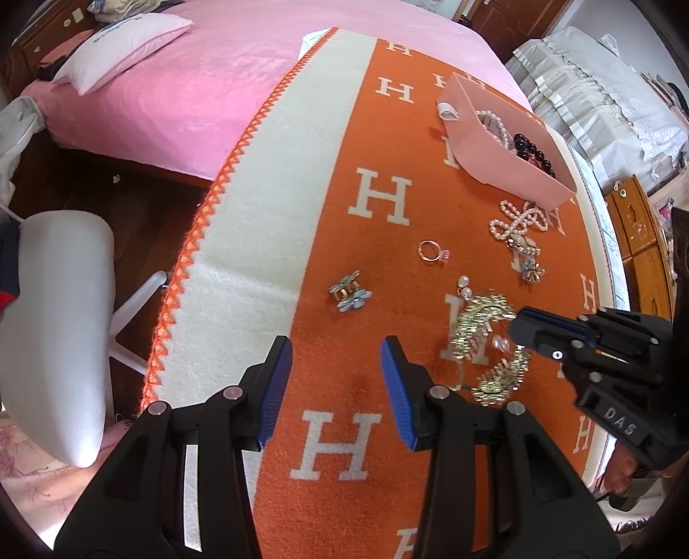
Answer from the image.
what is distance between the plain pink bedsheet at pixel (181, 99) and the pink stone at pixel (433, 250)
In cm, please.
About 56.0 cm apart.
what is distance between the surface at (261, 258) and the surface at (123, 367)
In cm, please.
About 83.2 cm apart.
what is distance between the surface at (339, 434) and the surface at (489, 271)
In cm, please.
About 16.1 cm apart.
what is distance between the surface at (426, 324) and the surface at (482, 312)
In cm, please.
About 3.7 cm apart.
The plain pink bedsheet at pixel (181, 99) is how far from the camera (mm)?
391 mm or so.
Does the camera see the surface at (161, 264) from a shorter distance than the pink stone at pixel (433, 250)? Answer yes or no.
no
